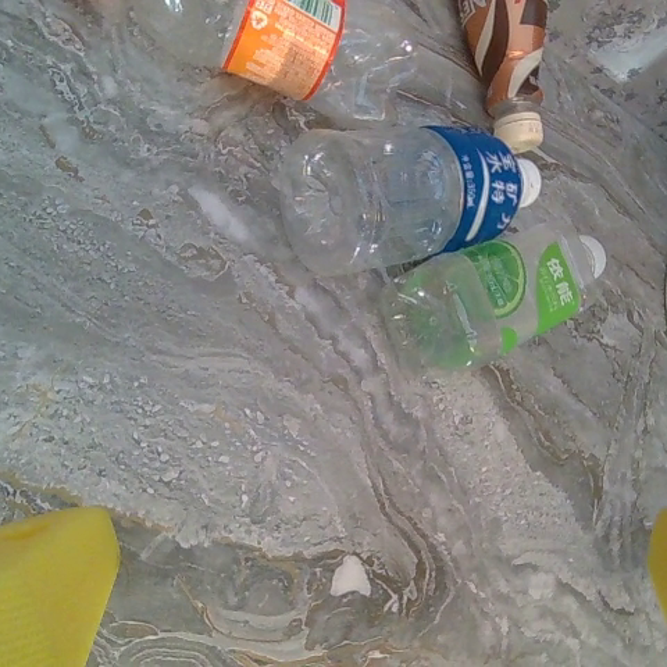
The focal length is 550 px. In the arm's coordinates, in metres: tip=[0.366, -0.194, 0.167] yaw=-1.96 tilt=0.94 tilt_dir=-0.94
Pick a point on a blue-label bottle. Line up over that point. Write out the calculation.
Blue-label bottle: pixel (402, 193)
Spot straight below the gripper: (155, 523)
Error right in the picture ≈ 0.073 m
Error up in the picture ≈ 0.139 m
Picture right, in the arm's axes = (cos(yaw), sin(yaw)) = (cos(-1.96), sin(-1.96)) = (-0.379, -0.925)
Picture up, in the arm's axes = (-sin(yaw), cos(yaw)) = (0.925, -0.379)
Move = error right * picture right + error up * picture up = 0.073 * (-0.379, -0.925) + 0.139 * (0.925, -0.379) = (0.101, -0.120) m
Target = tip + move = (0.366, -0.194) + (0.101, -0.120) = (0.467, -0.314) m
Distance to move = sqrt(0.101^2 + (-0.120)^2) = 0.157 m
Lined up already (within 0.02 m)? 0.157 >= 0.02, so no
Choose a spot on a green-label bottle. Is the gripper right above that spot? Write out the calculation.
Green-label bottle: pixel (492, 299)
Spot straight below the gripper: (155, 523)
Error right in the picture ≈ 0.129 m
Error up in the picture ≈ 0.103 m
Picture right, in the arm's axes = (cos(yaw), sin(yaw)) = (cos(-1.96), sin(-1.96)) = (-0.379, -0.925)
Picture up, in the arm's axes = (-sin(yaw), cos(yaw)) = (0.925, -0.379)
Move = error right * picture right + error up * picture up = 0.129 * (-0.379, -0.925) + 0.103 * (0.925, -0.379) = (0.046, -0.158) m
Target = tip + move = (0.366, -0.194) + (0.046, -0.158) = (0.412, -0.352) m
Distance to move = sqrt(0.046^2 + (-0.158)^2) = 0.165 m
Lined up (within 0.02 m)? 0.165 >= 0.02, so no
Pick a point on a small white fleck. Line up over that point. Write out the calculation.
Small white fleck: pixel (350, 577)
Spot straight below the gripper: (155, 523)
Error right in the picture ≈ 0.091 m
Error up in the picture ≈ -0.023 m
Picture right, in the arm's axes = (cos(yaw), sin(yaw)) = (cos(-1.96), sin(-1.96)) = (-0.379, -0.925)
Picture up, in the arm's axes = (-sin(yaw), cos(yaw)) = (0.925, -0.379)
Move = error right * picture right + error up * picture up = 0.091 * (-0.379, -0.925) + (-0.023) * (0.925, -0.379) = (-0.056, -0.075) m
Target = tip + move = (0.366, -0.194) + (-0.056, -0.075) = (0.310, -0.269) m
Distance to move = sqrt((-0.056)^2 + (-0.075)^2) = 0.094 m
Lined up already (within 0.02 m)? 0.094 >= 0.02, so no
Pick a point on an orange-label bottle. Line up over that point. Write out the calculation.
Orange-label bottle: pixel (285, 40)
Spot straight below the gripper: (155, 523)
Error right in the picture ≈ 0.016 m
Error up in the picture ≈ 0.199 m
Picture right, in the arm's axes = (cos(yaw), sin(yaw)) = (cos(-1.96), sin(-1.96)) = (-0.379, -0.925)
Picture up, in the arm's axes = (-sin(yaw), cos(yaw)) = (0.925, -0.379)
Move = error right * picture right + error up * picture up = 0.016 * (-0.379, -0.925) + 0.199 * (0.925, -0.379) = (0.178, -0.090) m
Target = tip + move = (0.366, -0.194) + (0.178, -0.090) = (0.544, -0.284) m
Distance to move = sqrt(0.178^2 + (-0.090)^2) = 0.199 m
Lined up already (within 0.02 m)? 0.199 >= 0.02, so no
